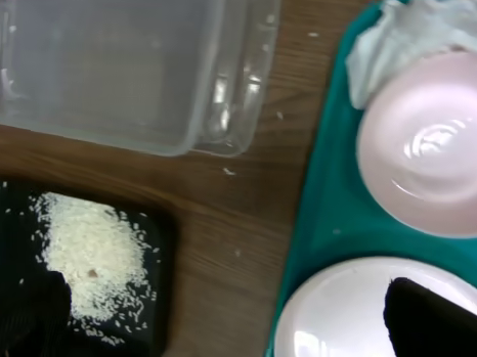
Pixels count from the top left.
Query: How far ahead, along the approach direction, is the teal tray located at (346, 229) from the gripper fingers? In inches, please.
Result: ~6.5 in
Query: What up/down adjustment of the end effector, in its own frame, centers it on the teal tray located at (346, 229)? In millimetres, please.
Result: 97 mm down
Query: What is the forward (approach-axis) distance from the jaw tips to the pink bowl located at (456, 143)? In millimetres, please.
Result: ~165 mm
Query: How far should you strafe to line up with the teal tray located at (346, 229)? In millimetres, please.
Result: 102 mm to the right
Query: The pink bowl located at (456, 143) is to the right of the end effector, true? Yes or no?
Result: yes
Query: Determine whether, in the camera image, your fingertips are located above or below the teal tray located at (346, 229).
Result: below
